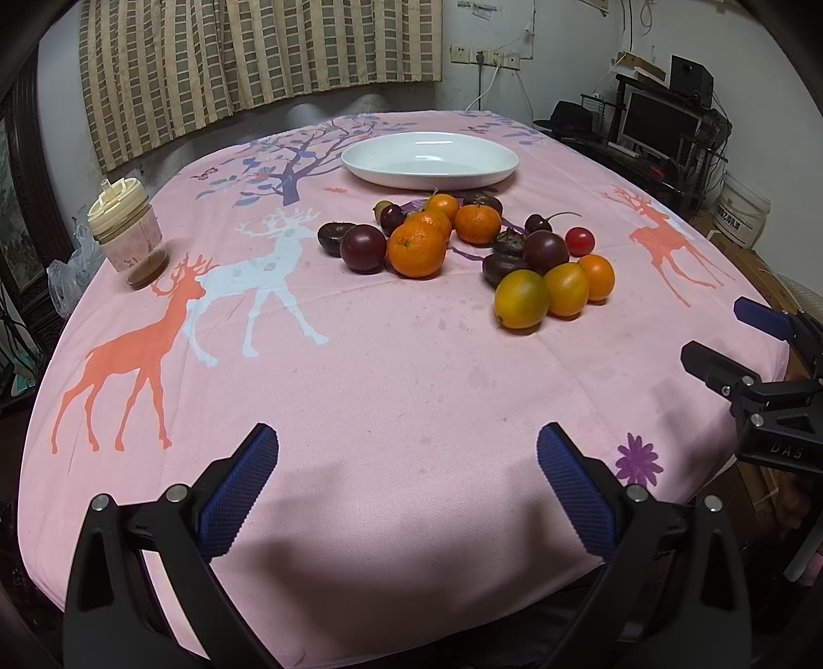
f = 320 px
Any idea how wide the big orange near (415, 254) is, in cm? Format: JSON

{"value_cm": 4.5}

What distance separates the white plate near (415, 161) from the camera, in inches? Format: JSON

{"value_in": 17.5}

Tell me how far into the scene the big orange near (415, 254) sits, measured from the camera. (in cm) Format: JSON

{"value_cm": 22.9}

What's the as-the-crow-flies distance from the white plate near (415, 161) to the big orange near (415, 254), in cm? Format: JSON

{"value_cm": 30.6}

